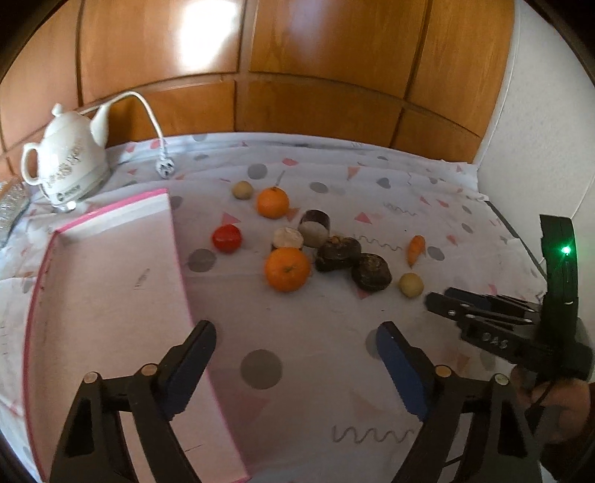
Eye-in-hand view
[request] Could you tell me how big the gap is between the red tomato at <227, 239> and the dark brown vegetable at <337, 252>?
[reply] 0.08 m
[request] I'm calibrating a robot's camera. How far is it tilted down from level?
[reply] 42 degrees
